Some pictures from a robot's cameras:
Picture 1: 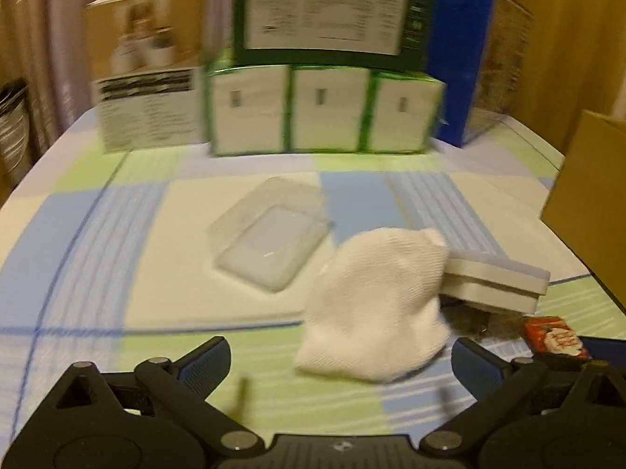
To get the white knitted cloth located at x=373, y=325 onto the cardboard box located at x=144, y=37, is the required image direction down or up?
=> up
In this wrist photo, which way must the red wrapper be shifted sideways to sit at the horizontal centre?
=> left
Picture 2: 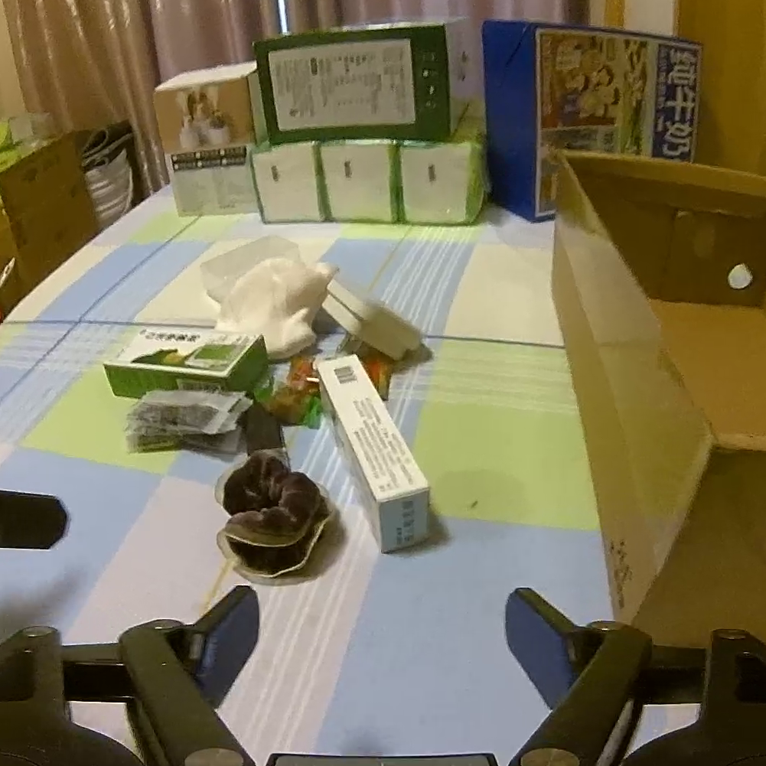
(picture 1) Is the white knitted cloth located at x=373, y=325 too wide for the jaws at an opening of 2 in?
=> Yes
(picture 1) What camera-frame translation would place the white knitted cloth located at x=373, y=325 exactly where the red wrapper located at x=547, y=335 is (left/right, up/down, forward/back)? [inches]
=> 4.7 to the right / 0.6 down / 0.7 forward
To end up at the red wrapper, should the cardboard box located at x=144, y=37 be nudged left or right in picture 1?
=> right
